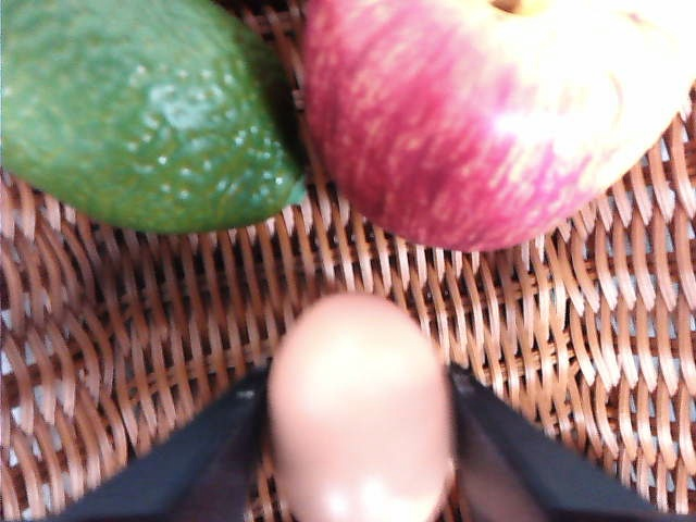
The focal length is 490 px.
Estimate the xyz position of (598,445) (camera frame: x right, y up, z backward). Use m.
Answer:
(0.069, -0.054, -0.144)

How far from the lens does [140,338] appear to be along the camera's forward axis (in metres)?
0.13

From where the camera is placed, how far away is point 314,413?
9.8cm

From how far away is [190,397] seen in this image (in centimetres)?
13.5

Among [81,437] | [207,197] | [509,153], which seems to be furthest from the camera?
[81,437]

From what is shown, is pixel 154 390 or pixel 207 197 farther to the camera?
pixel 154 390

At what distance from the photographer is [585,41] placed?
70 millimetres

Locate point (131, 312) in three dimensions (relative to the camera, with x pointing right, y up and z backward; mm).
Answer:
(-62, -14, -134)

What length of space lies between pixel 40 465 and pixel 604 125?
0.434ft

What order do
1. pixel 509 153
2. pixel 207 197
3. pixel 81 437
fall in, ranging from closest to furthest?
pixel 509 153 < pixel 207 197 < pixel 81 437

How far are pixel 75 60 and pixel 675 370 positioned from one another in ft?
0.47

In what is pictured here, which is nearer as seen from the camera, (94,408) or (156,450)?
(156,450)

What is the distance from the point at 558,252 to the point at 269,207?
0.281ft

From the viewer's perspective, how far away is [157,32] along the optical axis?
0.08 meters

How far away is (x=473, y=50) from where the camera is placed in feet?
0.23

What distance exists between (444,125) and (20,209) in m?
0.10

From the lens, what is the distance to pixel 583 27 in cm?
7.0

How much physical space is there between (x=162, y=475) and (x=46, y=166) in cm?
5.7

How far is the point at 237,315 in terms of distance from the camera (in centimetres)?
13.6

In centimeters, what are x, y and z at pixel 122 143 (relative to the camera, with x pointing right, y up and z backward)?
(-4.2, 2.0, -8.6)

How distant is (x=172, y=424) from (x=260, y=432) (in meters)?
0.04

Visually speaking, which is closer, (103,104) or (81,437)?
(103,104)

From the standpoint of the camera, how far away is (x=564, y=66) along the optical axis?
0.229 feet
